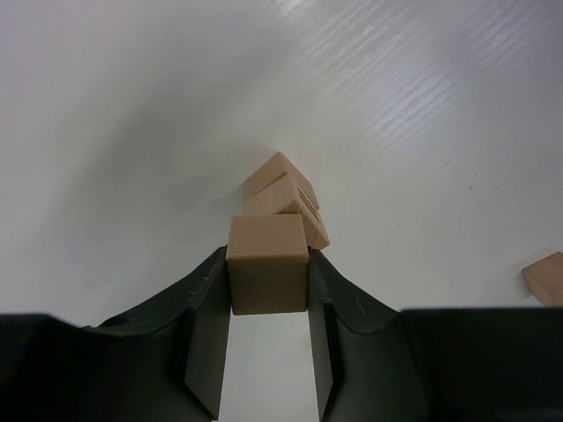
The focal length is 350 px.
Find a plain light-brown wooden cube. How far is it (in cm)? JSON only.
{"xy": [266, 248], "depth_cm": 13.0}
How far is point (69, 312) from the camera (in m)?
0.241
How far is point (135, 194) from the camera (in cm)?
20.2
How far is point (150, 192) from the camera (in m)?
0.203
